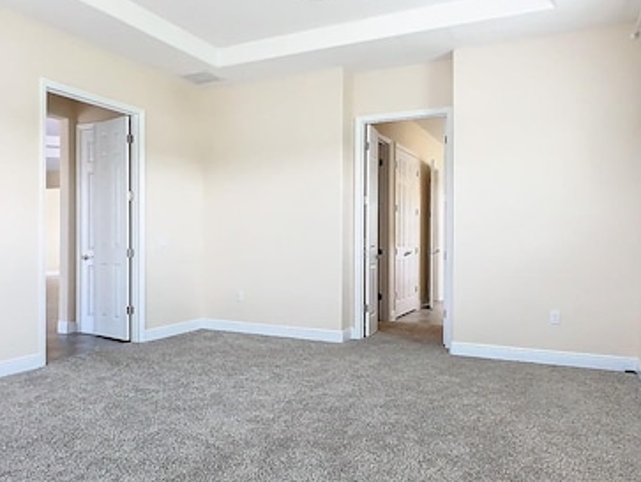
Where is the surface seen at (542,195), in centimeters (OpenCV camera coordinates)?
(184, -39, 505)

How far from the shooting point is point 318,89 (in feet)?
19.2

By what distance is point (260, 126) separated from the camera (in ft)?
20.0

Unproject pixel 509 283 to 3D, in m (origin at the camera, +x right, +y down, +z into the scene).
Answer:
(1.61, 0.37, 5.16)

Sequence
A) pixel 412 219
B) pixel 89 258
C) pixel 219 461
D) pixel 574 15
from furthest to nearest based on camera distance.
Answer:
1. pixel 412 219
2. pixel 89 258
3. pixel 574 15
4. pixel 219 461

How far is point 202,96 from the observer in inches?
248

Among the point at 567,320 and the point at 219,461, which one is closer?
the point at 219,461

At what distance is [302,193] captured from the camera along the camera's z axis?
5921 millimetres

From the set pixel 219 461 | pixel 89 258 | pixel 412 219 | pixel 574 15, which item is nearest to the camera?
pixel 219 461

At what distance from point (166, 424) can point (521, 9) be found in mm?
3972

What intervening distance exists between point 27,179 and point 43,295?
38.1 inches

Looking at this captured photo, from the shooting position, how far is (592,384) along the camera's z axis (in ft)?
14.3

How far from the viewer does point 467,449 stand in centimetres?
292

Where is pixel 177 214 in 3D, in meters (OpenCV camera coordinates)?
(-1.60, -0.29, 5.96)

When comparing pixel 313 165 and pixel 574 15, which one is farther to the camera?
pixel 313 165

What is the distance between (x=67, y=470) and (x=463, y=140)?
421 centimetres

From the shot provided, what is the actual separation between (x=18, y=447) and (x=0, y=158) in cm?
233

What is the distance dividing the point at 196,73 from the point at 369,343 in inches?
131

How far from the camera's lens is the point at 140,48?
16.1ft

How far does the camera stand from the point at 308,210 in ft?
19.3

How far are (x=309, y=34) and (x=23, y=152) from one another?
2774 mm

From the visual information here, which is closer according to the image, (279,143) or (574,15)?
(574,15)

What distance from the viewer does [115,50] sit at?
16.2ft
